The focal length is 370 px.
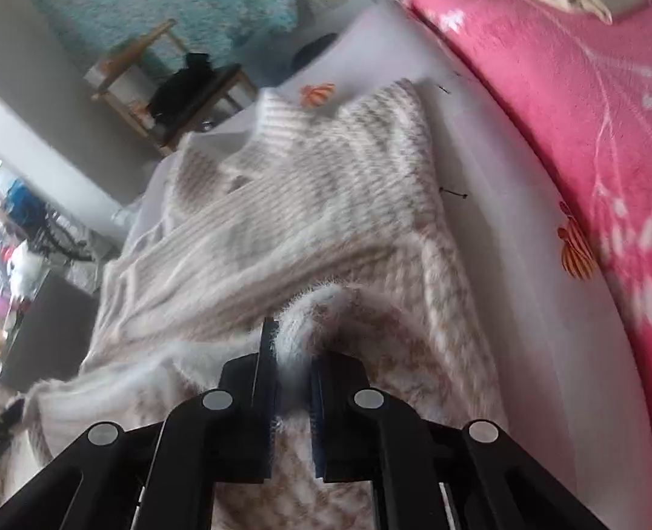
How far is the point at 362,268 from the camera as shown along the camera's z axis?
0.769ft

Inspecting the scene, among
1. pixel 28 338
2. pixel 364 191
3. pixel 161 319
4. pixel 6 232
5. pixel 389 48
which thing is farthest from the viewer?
pixel 6 232

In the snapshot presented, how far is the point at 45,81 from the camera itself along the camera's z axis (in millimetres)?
1258

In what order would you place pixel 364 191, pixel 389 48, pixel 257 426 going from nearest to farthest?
pixel 257 426 → pixel 364 191 → pixel 389 48

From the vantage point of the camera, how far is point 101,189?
1.475 m

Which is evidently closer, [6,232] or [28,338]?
[28,338]

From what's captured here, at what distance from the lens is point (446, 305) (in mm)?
179

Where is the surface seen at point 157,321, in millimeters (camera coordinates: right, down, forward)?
(-158, 56, 326)

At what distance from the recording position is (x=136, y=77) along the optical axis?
1473mm

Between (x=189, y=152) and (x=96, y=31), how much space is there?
1.674m

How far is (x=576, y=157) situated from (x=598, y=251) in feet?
0.258

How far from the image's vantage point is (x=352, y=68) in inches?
18.13

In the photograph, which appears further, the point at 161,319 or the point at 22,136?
the point at 22,136

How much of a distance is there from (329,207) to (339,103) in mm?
210

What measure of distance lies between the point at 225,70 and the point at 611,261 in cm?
132.6

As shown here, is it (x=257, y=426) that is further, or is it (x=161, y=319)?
(x=161, y=319)

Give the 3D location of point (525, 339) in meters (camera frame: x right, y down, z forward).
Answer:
(0.106, 0.041, 0.176)

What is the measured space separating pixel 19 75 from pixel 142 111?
0.708m

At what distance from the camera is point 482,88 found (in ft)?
0.936

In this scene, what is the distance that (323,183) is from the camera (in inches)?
11.86

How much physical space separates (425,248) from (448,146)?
10.6 cm

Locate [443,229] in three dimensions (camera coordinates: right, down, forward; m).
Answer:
(0.071, -0.020, 0.216)

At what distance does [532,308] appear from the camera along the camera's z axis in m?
0.182
